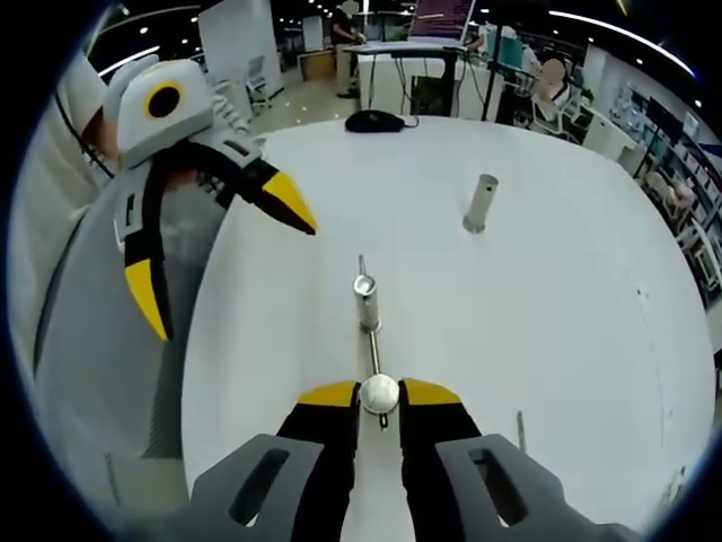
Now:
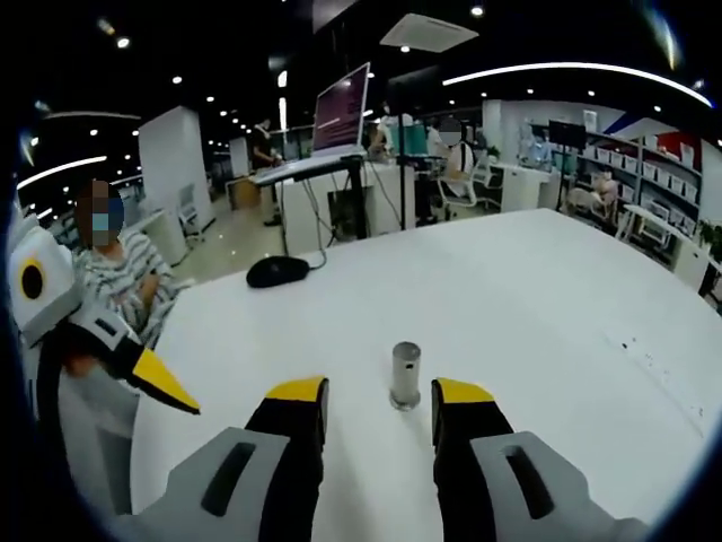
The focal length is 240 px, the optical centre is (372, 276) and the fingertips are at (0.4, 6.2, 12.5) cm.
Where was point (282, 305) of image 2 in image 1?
[377, 149]
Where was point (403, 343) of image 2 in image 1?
[486, 174]
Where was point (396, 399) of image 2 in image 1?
[468, 222]
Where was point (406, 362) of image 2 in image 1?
[487, 184]
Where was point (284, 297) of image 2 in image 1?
[379, 143]
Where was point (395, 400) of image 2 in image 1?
[467, 223]
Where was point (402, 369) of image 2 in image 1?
[481, 192]
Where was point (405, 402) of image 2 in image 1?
[475, 227]
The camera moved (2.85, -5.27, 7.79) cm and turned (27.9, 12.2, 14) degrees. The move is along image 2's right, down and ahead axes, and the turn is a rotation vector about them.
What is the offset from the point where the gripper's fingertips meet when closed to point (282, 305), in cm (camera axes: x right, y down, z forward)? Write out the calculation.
Match in image 1: (377, 149)
Lens distortion: too large to triangulate
Depth by eye ≈ 31.8 cm
Right of the camera ≈ -12.7 cm
Down from the camera ≈ 4.1 cm
Offset = (right, down, depth) − fingertips = (-12.7, 4.1, 31.8) − (0.4, 6.2, 12.5) = (-13.1, -2.1, 19.3) cm
Is that point where the fingertips would close? no
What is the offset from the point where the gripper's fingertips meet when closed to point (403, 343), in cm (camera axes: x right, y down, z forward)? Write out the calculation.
Match in image 1: (486, 174)
Lens distortion: too large to triangulate
Depth by eye ≈ 16.0 cm
Right of the camera ≈ 2.1 cm
Down from the camera ≈ 4.7 cm
Offset = (right, down, depth) − fingertips = (2.1, 4.7, 16.0) − (0.4, 6.2, 12.5) = (1.7, -1.5, 3.5) cm
Is that point where the fingertips would close? no
